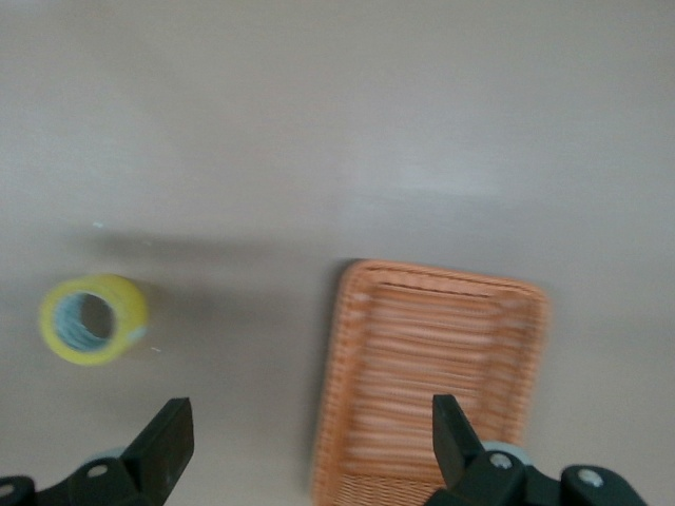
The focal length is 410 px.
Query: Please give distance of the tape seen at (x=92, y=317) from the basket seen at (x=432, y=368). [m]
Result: 0.46m
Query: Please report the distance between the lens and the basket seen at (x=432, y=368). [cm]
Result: 54cm
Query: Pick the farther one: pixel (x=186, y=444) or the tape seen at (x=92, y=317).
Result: The tape seen at (x=92, y=317)
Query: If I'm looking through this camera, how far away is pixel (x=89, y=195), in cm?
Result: 52cm
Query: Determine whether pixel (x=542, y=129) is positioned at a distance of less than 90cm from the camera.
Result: Yes
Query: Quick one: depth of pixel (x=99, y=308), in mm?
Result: 543mm
